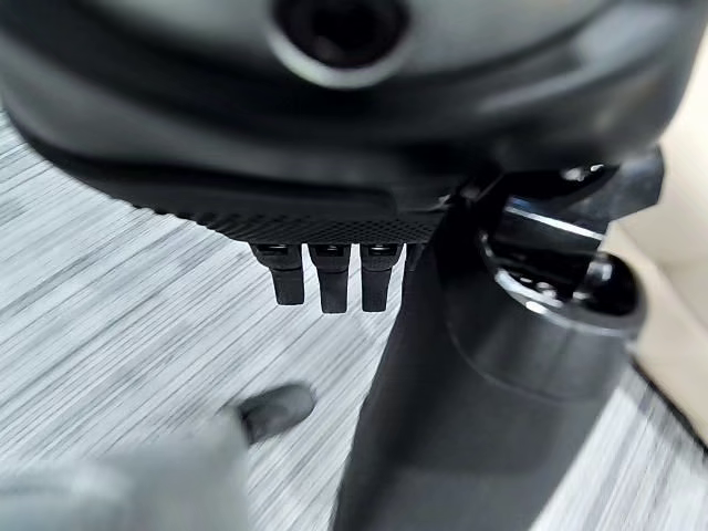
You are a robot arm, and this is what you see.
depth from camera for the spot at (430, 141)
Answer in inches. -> 2.1 in
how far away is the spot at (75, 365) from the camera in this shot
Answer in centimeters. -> 50.5 cm
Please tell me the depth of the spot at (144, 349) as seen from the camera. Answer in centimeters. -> 53.8 cm
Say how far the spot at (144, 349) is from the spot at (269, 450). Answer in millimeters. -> 258 mm
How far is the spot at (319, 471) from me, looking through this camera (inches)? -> 21.6 in
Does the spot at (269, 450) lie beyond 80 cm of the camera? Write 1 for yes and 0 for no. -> 0
